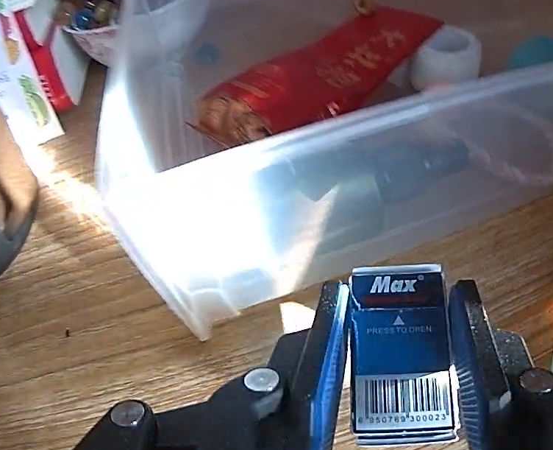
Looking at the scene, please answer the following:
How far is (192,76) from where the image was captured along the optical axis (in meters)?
0.255

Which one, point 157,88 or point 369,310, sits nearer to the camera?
point 369,310

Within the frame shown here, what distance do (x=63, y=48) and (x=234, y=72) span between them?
0.114m

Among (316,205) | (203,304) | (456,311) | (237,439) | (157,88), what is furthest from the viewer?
(157,88)

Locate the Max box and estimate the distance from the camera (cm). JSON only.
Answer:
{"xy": [398, 353], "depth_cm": 11.0}

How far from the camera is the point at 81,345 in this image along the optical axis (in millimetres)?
172

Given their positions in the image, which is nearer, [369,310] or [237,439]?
[237,439]

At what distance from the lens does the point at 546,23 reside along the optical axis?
0.798 feet

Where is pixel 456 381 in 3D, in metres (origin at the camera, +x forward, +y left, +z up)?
(0.102, -0.042, -0.040)

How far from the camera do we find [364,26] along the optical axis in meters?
0.229

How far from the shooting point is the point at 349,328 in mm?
116

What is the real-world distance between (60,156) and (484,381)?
252mm

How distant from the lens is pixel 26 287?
0.195 m

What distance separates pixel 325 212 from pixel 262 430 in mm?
72

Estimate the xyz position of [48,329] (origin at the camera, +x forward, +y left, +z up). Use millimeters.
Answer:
(179, 103, -46)

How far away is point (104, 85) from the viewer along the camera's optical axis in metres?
0.294

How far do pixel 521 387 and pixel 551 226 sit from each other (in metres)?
0.120

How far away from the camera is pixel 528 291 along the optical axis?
0.150 m
